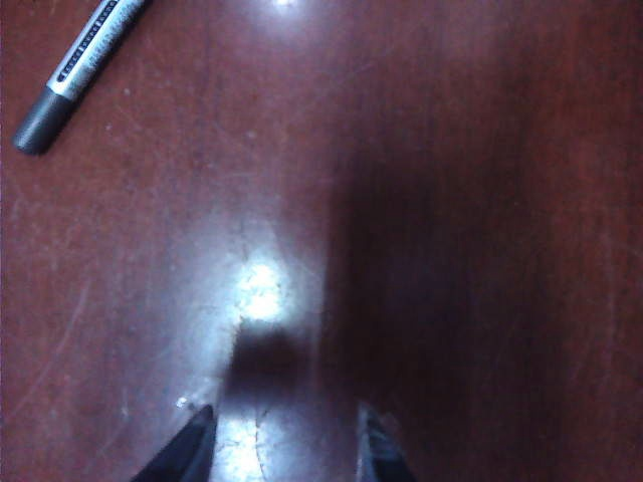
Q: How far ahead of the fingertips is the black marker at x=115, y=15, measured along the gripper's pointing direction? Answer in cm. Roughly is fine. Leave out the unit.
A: 11
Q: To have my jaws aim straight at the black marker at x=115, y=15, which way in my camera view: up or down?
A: up
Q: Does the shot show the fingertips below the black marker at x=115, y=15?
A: Yep.
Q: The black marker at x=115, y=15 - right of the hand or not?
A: Nope.
